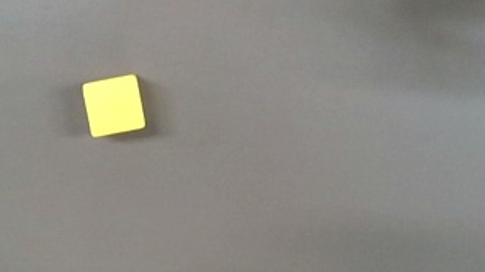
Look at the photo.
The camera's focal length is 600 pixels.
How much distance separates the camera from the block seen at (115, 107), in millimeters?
546 mm.
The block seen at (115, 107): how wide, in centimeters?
5.3 cm.
